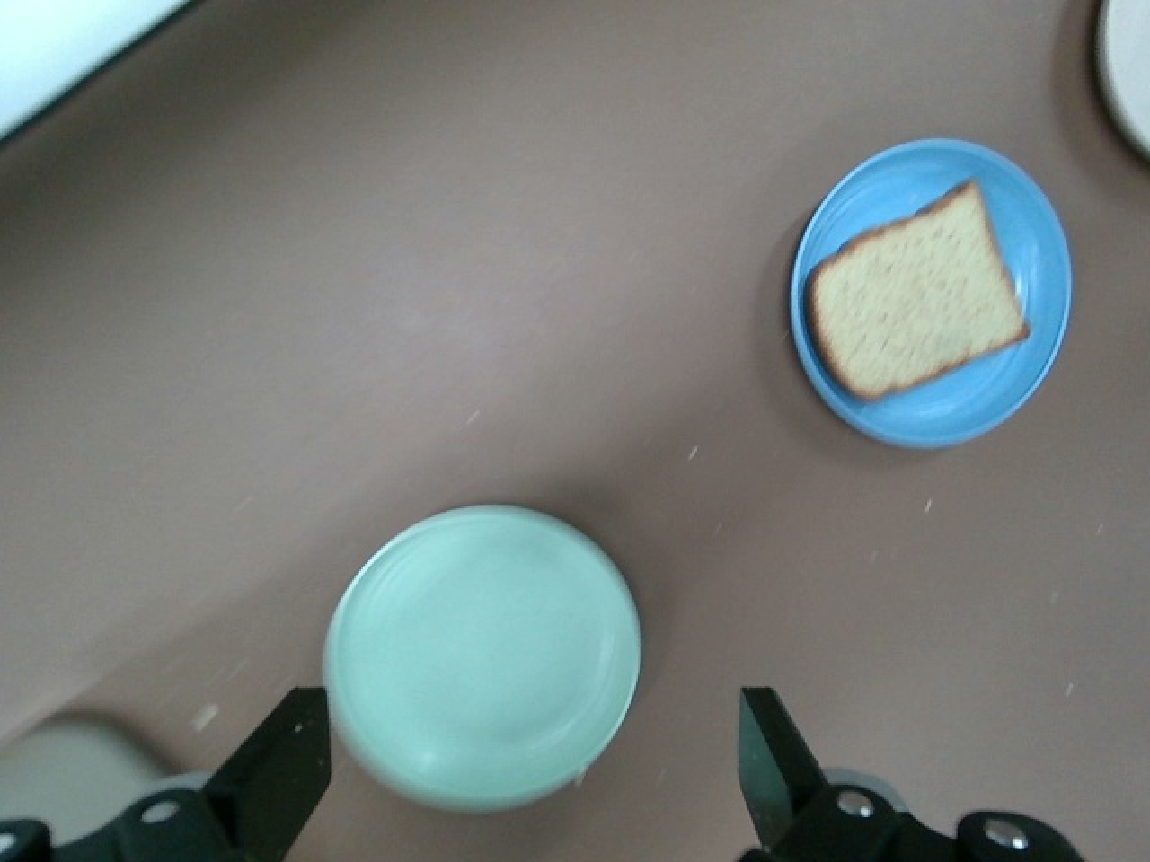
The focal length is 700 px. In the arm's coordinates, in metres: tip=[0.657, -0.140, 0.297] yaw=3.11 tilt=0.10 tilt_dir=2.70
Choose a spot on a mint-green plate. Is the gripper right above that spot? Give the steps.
Mint-green plate: at (486, 645)
Going straight down, the gripper lands at: (522, 474)
Gap right in the picture ≈ -0.028 m
Gap up in the picture ≈ -0.114 m
Picture right, in the arm's axes = (cos(yaw), sin(yaw)) = (cos(3.11), sin(3.11)) = (-1.000, 0.032)
Picture up, in the arm's axes = (-sin(yaw), cos(yaw)) = (-0.032, -1.000)
Move = gap right × picture right + gap up × picture up = -0.028 × (-1.000, 0.032) + (-0.114) × (-0.032, -1.000) = (0.032, 0.113) m
New position = tip + move = (0.657, -0.140) + (0.032, 0.113) = (0.689, -0.027) m
Distance to move = √(0.032² + 0.113²) = 0.117 m
Lined up (within 0.02 m)? 0.117 ≥ 0.02, so no
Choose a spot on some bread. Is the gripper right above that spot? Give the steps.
Bread: at (911, 300)
Going straight down, the gripper lands at: (522, 474)
Gap right in the picture ≈ 0.262 m
Gap up in the picture ≈ 0.109 m
Picture right, in the arm's axes = (cos(yaw), sin(yaw)) = (cos(3.11), sin(3.11)) = (-1.000, 0.032)
Picture up, in the arm's axes = (-sin(yaw), cos(yaw)) = (-0.032, -1.000)
Move = gap right × picture right + gap up × picture up = 0.262 × (-1.000, 0.032) + 0.109 × (-0.032, -1.000) = (-0.265, -0.101) m
New position = tip + move = (0.657, -0.140) + (-0.265, -0.101) = (0.392, -0.241) m
Distance to move = √((-0.265)² + (-0.101)²) = 0.284 m
Lined up (within 0.02 m)? 0.284 ≥ 0.02, so no
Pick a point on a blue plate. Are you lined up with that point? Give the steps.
Blue plate: at (960, 404)
Going straight down, the gripper lands at: (522, 474)
Gap right in the picture ≈ 0.309 m
Gap up in the picture ≈ 0.037 m
Picture right, in the arm's axes = (cos(yaw), sin(yaw)) = (cos(3.11), sin(3.11)) = (-1.000, 0.032)
Picture up, in the arm's axes = (-sin(yaw), cos(yaw)) = (-0.032, -1.000)
Move = gap right × picture right + gap up × picture up = 0.309 × (-1.000, 0.032) + 0.037 × (-0.032, -1.000) = (-0.310, -0.027) m
New position = tip + move = (0.657, -0.140) + (-0.310, -0.027) = (0.347, -0.167) m
Distance to move = √((-0.310)² + (-0.027)²) = 0.311 m
Lined up (within 0.02 m)? 0.311 ≥ 0.02, so no
